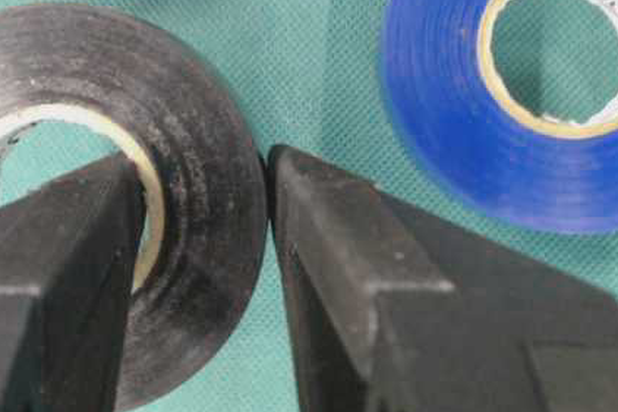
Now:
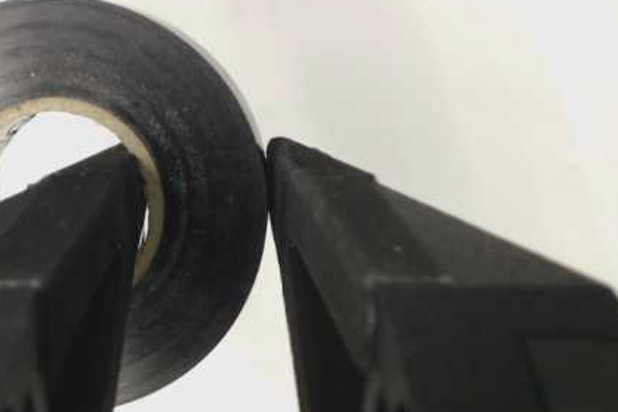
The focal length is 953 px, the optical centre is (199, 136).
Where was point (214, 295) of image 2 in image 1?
moved
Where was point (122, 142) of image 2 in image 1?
moved
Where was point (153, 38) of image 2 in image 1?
moved
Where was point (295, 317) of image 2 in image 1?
on the gripper
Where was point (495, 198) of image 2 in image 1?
out of view
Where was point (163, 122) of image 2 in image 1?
moved
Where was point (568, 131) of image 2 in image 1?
out of view
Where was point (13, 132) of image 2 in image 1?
moved
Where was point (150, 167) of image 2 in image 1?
moved
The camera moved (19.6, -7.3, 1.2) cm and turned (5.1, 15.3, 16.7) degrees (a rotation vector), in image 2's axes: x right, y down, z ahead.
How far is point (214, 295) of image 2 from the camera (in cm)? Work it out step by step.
Match in image 1: it moved, so can't triangulate
Estimated depth ≈ 14.6 cm
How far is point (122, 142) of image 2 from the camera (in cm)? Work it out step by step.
Match in image 1: it moved, so can't triangulate
Estimated depth ≈ 15.2 cm
